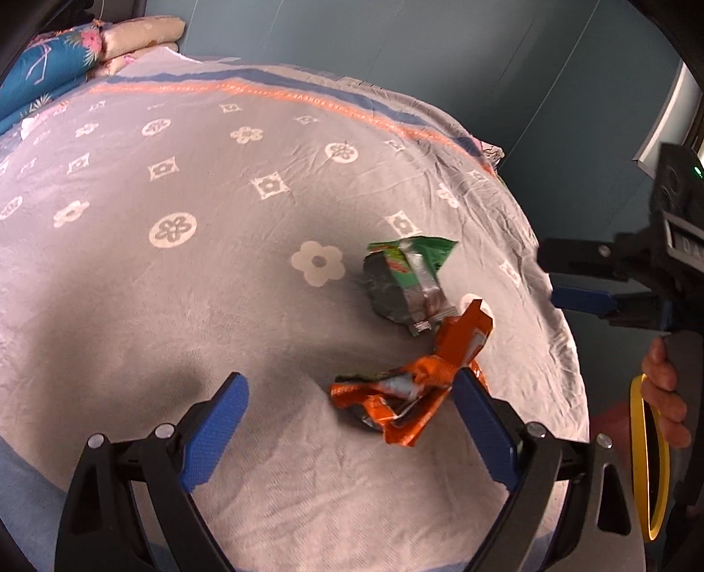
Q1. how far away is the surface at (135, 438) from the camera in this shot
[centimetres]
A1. 9.8 cm

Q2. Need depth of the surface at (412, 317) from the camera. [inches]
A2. 7.7 in

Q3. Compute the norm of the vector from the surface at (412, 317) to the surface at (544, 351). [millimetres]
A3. 193 mm

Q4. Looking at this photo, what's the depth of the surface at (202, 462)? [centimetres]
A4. 6.4 cm

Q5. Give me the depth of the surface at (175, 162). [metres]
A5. 0.247 m

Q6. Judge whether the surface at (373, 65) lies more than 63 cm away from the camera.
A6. Yep

